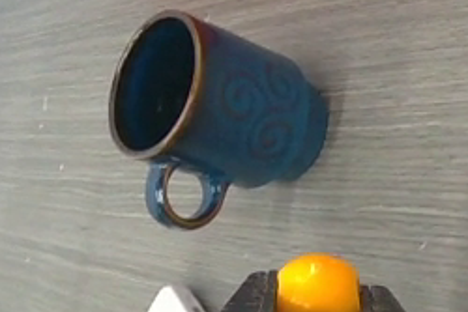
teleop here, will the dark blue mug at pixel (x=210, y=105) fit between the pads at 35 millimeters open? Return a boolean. False
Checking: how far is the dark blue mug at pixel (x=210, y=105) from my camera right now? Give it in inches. 11.1 inches.
